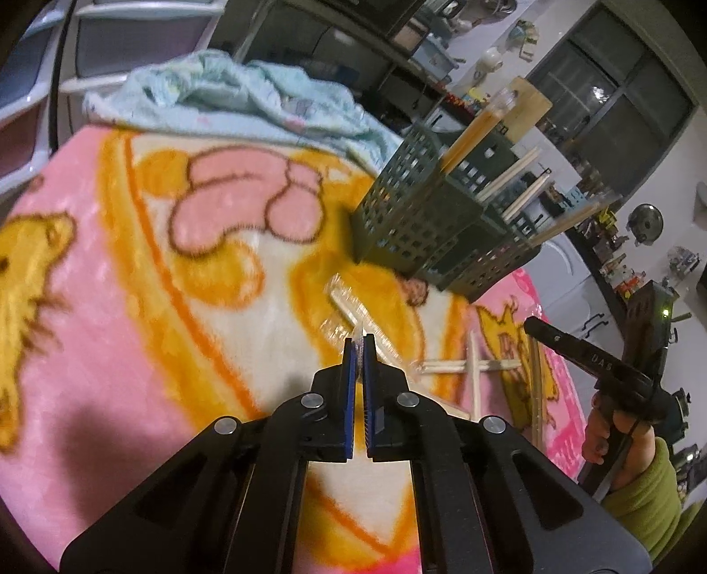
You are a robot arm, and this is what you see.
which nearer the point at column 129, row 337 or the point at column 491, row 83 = point at column 129, row 337
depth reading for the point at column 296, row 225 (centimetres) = 22.6
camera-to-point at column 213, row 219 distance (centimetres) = 18.2
